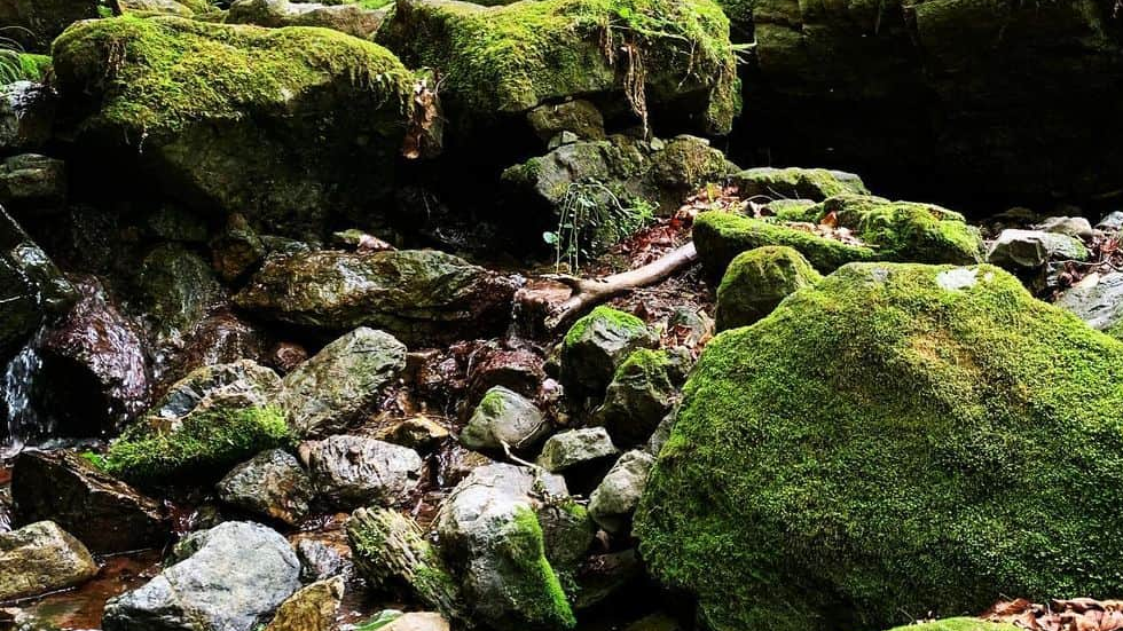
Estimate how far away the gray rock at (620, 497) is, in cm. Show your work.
Edges: (637, 449), (601, 531)
True span ~ 40.1 cm
Span in the image = sqrt((637 - 601)**2 + (531 - 449)**2) = 90 px
Focal length ~ 990 px
Depth = focal length * true span / span in the image = 990 * 40.1 / 90 = 441.1 cm
